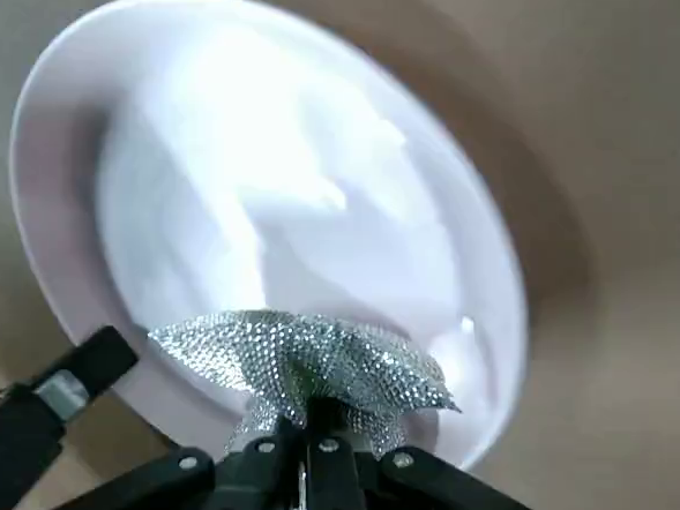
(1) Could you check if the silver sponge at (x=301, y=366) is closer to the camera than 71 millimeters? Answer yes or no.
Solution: no
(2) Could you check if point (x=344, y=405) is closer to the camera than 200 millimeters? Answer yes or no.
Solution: yes
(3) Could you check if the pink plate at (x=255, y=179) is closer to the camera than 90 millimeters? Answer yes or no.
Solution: no
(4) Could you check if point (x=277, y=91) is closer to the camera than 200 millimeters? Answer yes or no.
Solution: yes
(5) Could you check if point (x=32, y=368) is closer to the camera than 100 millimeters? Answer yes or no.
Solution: no
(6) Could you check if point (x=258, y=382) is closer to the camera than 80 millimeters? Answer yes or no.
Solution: no
